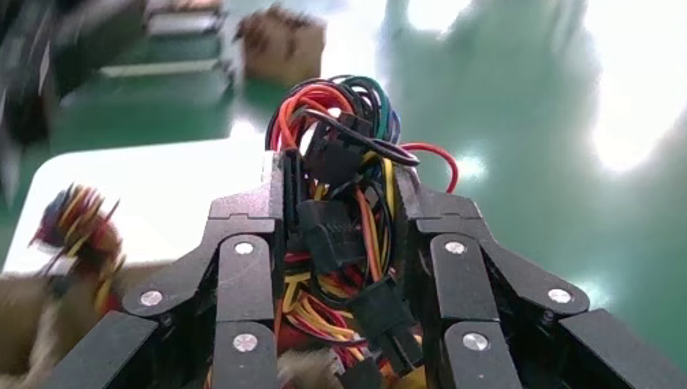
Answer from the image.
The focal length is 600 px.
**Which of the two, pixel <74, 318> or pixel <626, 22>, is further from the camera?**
pixel <626, 22>

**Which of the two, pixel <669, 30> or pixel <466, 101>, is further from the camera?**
pixel <669, 30>

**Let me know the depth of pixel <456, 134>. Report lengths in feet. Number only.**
8.8

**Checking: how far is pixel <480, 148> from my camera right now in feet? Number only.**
8.5

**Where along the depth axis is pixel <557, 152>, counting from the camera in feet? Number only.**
8.5

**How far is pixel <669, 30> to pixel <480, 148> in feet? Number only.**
7.4

